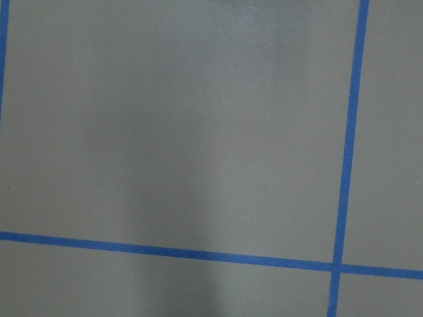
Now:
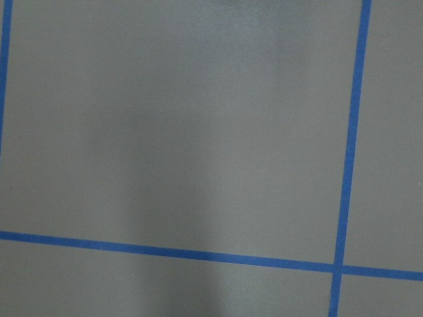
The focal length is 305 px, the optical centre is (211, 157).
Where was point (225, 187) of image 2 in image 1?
[223, 187]
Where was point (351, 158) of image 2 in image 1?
[349, 156]
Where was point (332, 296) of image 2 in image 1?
[331, 295]
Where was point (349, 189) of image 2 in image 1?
[348, 188]
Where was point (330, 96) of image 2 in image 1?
[328, 95]
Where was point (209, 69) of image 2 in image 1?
[207, 68]
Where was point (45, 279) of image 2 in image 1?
[44, 279]
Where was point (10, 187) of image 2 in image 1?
[9, 188]
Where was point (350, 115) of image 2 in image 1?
[349, 113]
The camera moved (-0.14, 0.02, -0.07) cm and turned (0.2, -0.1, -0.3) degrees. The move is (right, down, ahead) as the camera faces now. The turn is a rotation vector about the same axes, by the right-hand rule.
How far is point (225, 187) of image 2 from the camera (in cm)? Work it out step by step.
Same point in image 1: (223, 187)
Lens distortion: small
Corrected for the turn = (223, 187) rotated by (-0.2, 0.1, 0.3) degrees = (223, 188)
Parallax in x = 223 - 225 = -2 px, too small to triangulate
Depth ≈ 34.4 cm
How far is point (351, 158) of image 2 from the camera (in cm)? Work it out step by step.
Same point in image 1: (349, 156)
Lens distortion: small
Corrected for the turn = (349, 156) rotated by (-0.2, 0.1, 0.3) degrees = (350, 158)
Parallax in x = 350 - 351 = -1 px, too small to triangulate
Depth ≈ 33.6 cm
